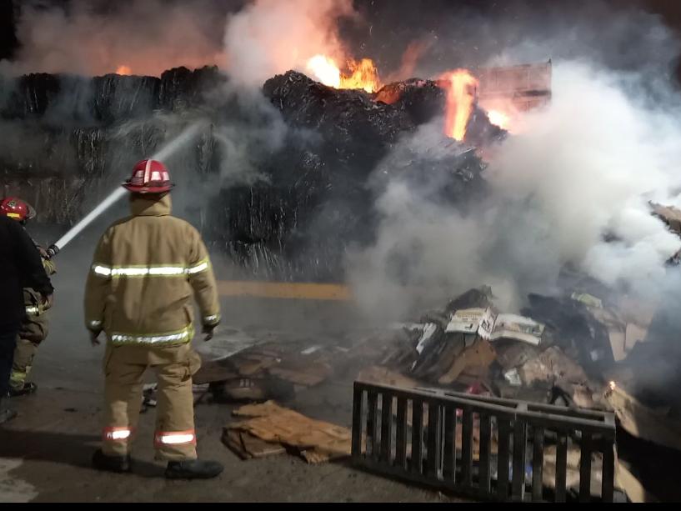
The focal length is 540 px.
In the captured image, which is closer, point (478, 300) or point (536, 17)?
point (478, 300)

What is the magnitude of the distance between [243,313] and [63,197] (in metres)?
4.26

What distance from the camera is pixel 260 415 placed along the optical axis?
4.25m

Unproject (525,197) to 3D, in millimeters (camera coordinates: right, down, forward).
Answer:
(2823, -880, 8376)

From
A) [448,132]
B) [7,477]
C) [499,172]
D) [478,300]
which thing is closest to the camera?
[7,477]

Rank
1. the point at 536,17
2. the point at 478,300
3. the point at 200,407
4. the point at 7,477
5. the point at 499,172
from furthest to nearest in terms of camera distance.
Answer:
1. the point at 536,17
2. the point at 499,172
3. the point at 478,300
4. the point at 200,407
5. the point at 7,477

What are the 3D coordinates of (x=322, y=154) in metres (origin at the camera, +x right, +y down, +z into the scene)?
(-0.30, -1.70, 9.17)

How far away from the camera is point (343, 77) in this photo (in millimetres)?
13637

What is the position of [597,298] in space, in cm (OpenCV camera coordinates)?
(268, 45, 574)

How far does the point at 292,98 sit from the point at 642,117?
6.65m

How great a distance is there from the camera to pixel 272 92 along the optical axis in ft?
31.3

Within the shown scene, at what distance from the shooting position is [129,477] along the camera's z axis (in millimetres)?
3150

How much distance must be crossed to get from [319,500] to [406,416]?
68cm

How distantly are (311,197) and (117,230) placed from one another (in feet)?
19.9

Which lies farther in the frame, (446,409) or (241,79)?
(241,79)

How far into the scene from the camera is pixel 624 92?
11.3 m

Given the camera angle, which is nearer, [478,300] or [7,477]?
[7,477]

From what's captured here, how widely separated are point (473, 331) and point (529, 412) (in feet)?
8.21

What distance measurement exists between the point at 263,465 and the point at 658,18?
12811 mm

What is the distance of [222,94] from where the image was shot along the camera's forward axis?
9.97 metres

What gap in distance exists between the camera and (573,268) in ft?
22.7

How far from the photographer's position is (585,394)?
14.3ft

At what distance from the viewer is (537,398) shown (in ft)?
15.1
